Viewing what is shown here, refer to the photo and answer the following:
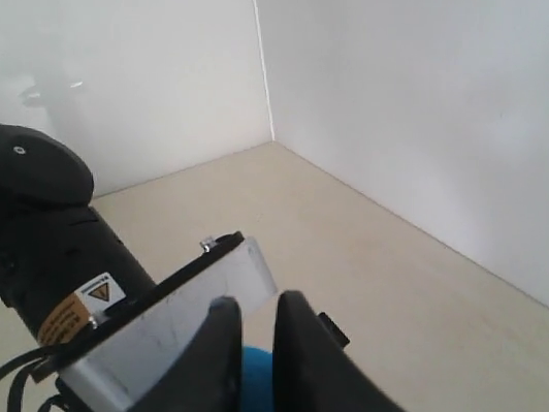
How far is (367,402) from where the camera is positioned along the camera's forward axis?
7.2 centimetres

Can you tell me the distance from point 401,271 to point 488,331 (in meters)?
0.10

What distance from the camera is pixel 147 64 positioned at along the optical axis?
746 mm

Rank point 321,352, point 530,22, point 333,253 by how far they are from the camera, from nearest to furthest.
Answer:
point 321,352 < point 530,22 < point 333,253

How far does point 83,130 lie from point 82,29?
140mm

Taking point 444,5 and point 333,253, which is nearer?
point 444,5

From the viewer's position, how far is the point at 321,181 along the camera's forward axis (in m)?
0.71

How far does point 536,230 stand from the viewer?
473mm

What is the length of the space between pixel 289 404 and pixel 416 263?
1.566 ft

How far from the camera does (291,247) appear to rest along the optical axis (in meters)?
0.58

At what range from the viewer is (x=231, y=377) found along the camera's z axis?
83mm

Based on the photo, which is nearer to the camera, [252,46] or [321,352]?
[321,352]

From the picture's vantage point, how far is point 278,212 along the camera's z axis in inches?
25.58

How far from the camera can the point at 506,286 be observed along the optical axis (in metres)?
0.48

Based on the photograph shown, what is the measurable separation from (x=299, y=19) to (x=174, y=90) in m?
0.22

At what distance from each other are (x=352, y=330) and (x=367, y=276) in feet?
0.26

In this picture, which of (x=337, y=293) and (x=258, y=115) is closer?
(x=337, y=293)

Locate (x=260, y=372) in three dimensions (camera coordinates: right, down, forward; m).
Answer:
(-0.003, 0.036, 0.110)

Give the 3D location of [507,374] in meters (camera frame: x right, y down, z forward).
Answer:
(0.177, 0.128, 0.398)

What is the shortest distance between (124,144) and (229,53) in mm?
220

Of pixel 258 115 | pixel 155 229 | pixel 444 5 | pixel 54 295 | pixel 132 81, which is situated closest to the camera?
pixel 54 295

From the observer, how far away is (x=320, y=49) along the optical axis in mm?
684

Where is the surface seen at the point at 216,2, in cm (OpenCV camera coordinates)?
(-8.8, -30.7, 76.6)
